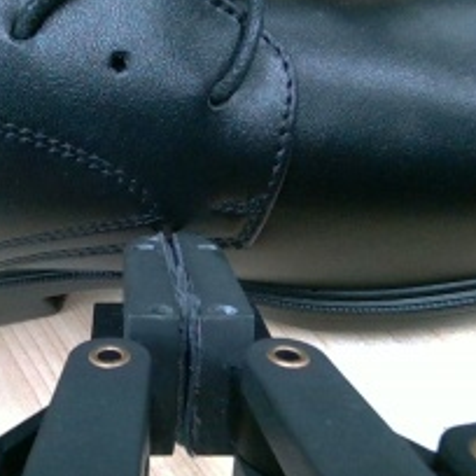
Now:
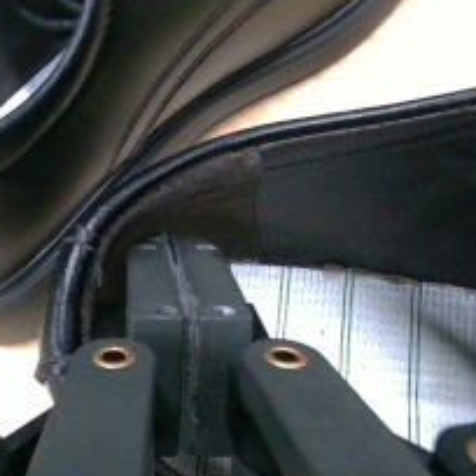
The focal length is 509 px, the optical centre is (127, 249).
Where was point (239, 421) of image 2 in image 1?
on the gripper
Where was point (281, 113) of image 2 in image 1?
hidden
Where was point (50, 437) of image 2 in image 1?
on the gripper
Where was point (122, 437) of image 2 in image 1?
on the gripper
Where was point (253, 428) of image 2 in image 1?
on the gripper
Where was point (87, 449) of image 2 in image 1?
on the gripper
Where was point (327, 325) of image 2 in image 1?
out of view
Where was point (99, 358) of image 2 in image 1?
on the gripper
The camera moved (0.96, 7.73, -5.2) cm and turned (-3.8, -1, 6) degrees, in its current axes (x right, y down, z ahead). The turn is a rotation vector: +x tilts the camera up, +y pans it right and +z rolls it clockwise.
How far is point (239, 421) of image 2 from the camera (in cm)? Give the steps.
Match in image 1: it moves with the camera, so can't triangulate
Estimated depth ≈ 7.5 cm
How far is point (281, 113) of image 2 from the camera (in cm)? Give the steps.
Match in image 1: hidden, so can't triangulate
Estimated depth ≈ 18.9 cm
